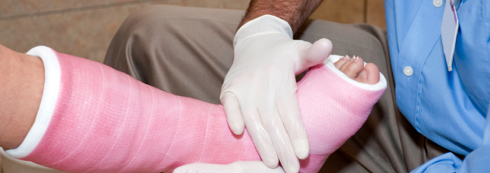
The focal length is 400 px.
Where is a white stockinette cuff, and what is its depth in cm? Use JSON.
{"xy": [45, 102], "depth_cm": 48.1}
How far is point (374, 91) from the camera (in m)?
0.58
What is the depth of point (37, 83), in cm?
48.9
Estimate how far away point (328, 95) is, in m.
0.60
